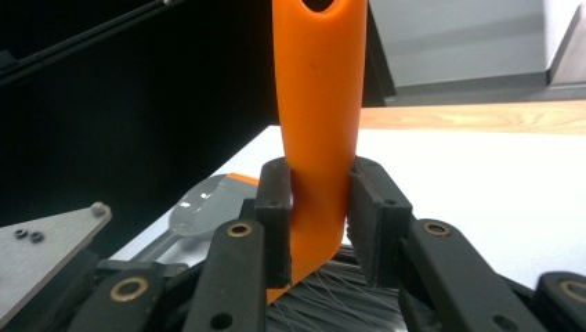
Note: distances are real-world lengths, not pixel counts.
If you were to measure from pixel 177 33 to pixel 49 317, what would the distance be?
0.802m

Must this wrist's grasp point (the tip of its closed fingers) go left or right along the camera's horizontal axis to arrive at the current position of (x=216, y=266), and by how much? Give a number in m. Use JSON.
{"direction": "left", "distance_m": 0.024}

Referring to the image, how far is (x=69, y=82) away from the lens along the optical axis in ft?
2.154

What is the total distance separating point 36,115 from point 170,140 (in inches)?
10.86

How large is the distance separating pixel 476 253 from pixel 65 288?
0.166m

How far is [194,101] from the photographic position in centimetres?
82.6

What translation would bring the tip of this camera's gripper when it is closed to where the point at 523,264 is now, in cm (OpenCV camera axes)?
(16.0, 6.6, 10.6)

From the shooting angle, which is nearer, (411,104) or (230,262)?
(230,262)

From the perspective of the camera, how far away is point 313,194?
3.76 inches

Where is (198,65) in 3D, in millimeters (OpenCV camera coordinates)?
(-259, -275, 826)

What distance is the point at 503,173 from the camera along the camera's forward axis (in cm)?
29.2

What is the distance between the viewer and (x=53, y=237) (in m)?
0.128

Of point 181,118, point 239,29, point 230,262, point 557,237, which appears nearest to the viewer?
point 230,262

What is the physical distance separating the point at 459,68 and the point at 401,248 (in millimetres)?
1825

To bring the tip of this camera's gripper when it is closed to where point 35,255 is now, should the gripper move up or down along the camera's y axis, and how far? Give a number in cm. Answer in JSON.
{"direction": "down", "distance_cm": 3.0}

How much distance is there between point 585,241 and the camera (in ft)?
0.701

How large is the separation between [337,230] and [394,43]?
1829 millimetres

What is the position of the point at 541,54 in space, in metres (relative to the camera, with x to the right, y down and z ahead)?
(1.130, -0.504, 1.356)

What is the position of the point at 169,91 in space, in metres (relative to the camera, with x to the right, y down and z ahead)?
(-0.322, -0.192, 0.783)

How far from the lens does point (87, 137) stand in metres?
0.681

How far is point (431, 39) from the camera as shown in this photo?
1.571 m

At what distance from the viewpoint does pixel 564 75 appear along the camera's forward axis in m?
1.381

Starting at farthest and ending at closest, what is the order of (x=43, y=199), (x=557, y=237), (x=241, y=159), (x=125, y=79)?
(x=125, y=79) > (x=43, y=199) > (x=241, y=159) > (x=557, y=237)

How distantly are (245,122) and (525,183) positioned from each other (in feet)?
2.518

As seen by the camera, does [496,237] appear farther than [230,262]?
Yes

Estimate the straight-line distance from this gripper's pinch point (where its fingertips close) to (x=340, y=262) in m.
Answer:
0.202

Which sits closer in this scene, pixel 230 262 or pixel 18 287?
pixel 230 262
